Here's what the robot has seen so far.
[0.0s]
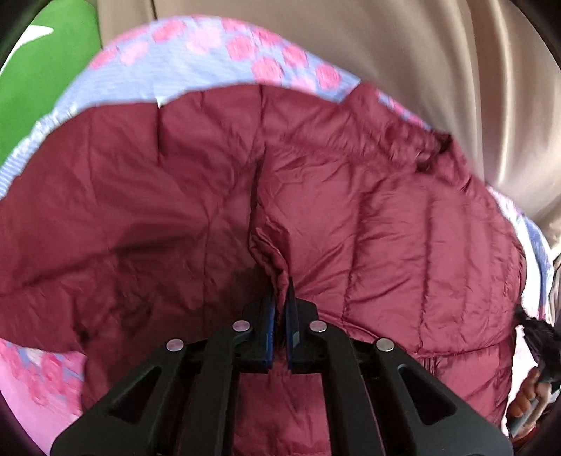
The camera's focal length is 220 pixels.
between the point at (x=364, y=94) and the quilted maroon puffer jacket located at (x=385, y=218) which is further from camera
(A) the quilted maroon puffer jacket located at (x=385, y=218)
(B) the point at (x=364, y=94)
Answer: (B)
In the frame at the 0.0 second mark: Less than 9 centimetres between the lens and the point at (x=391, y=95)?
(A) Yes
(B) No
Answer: (B)
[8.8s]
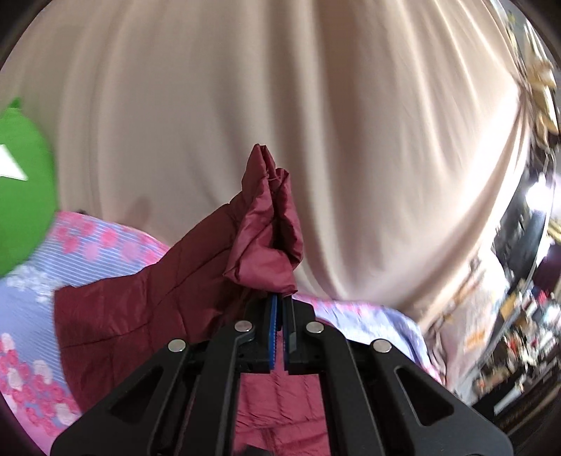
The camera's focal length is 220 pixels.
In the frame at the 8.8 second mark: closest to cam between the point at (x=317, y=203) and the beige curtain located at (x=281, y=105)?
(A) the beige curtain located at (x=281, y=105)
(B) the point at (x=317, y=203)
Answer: (A)
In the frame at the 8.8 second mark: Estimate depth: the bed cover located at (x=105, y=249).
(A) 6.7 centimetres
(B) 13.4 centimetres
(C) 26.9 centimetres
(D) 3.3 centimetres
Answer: (C)
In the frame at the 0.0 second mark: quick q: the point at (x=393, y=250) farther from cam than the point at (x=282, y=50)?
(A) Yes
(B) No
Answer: (B)
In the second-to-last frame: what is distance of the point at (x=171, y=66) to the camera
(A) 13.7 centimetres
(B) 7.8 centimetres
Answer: (A)
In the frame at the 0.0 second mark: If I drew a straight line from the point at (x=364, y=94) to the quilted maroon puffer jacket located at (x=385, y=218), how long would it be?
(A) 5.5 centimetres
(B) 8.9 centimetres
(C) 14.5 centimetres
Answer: (C)
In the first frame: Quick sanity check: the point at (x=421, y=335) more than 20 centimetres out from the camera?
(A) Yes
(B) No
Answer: (B)
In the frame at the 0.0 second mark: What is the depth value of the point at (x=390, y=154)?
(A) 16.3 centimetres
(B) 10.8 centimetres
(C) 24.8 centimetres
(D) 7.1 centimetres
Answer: (A)
